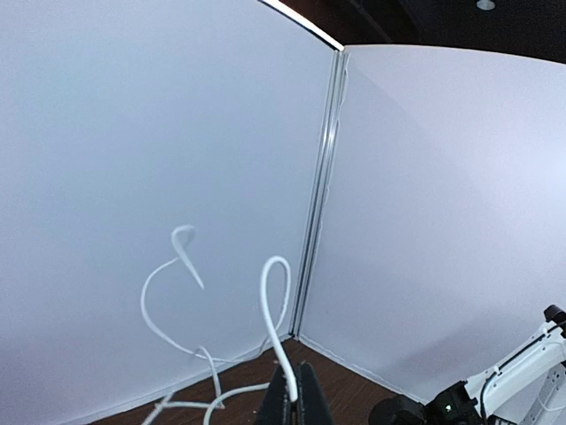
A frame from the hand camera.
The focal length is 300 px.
[INFO] foreground pick, the spot at pixel [378, 275] vs the spot at pixel [176, 205]: spot at pixel [176, 205]
[INFO] the spot at pixel [332, 282] observed depth (cm): 90.5
[INFO] the spot at pixel [487, 131] z distance from camera (cm): 59.3
[INFO] line length the spot at pixel [332, 282] to the spot at pixel [378, 275] (cm): 15.8
[INFO] the spot at pixel [416, 230] vs the spot at pixel [485, 125] farther: spot at pixel [416, 230]
